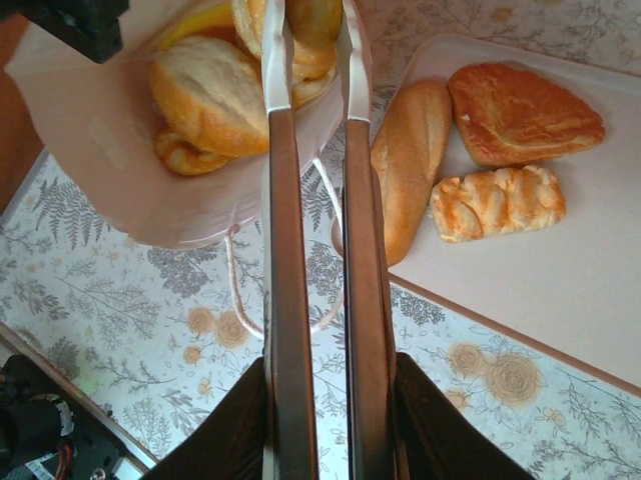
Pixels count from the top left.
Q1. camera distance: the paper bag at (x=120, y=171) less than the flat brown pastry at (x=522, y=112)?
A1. Yes.

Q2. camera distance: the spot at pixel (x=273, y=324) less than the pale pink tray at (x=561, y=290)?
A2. Yes.

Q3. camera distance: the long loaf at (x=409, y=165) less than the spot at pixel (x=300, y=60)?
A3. No.

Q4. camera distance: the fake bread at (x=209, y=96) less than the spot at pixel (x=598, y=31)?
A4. Yes.

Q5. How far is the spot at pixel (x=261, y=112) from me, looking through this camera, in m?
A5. Estimated at 0.338 metres.

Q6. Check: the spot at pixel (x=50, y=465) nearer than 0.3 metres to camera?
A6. No.

